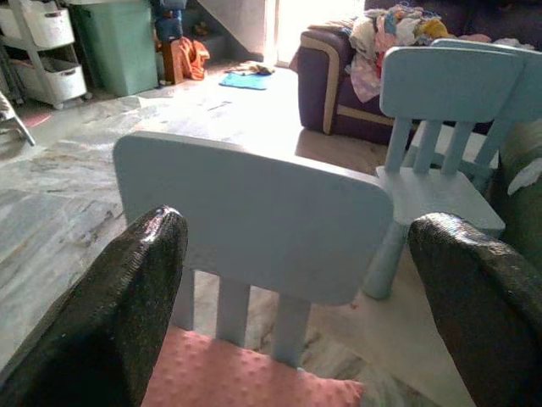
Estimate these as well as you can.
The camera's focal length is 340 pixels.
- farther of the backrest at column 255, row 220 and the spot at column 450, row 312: the backrest at column 255, row 220
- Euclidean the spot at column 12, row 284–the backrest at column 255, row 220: 1.018 metres
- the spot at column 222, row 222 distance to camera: 0.434 metres
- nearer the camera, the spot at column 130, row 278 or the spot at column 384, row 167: the spot at column 130, row 278
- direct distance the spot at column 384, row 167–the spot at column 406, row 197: 0.162 metres
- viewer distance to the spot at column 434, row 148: 1.062 metres
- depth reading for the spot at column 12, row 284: 1.044 metres
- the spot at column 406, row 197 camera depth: 0.968 metres
